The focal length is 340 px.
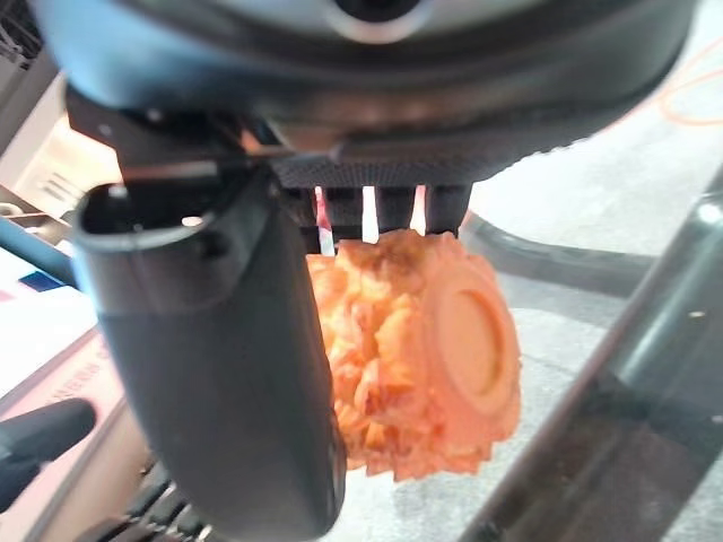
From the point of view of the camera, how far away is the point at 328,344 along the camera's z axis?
10.0 centimetres

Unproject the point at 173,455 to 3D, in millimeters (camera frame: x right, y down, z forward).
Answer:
(-35, 33, 64)

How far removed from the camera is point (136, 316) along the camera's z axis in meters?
0.051

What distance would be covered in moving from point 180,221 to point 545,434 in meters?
0.213

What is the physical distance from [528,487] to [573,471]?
0.025 metres

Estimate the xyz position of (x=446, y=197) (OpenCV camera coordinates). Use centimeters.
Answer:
(3.0, -3.0, 11.7)

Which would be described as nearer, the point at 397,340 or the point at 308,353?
the point at 308,353

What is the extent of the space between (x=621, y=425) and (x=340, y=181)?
0.184 m

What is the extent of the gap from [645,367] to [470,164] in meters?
0.179

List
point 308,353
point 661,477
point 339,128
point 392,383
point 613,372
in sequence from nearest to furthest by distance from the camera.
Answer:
1. point 339,128
2. point 308,353
3. point 392,383
4. point 661,477
5. point 613,372

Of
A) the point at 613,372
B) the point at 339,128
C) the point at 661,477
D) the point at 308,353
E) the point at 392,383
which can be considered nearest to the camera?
the point at 339,128

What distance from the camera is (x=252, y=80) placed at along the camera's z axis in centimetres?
4.5

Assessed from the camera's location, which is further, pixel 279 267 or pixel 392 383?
pixel 392 383

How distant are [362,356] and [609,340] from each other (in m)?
0.171

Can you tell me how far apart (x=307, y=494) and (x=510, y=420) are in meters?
0.069

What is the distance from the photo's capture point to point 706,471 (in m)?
0.132

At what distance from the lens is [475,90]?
45 mm

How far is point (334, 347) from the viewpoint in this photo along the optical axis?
0.328ft

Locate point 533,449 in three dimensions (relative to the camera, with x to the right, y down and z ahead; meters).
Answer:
(0.097, 0.093, 0.189)

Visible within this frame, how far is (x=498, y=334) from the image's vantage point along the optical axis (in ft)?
0.376

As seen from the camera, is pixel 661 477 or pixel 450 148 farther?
pixel 661 477

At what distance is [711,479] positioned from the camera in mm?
130

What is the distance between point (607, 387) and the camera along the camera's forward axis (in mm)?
180
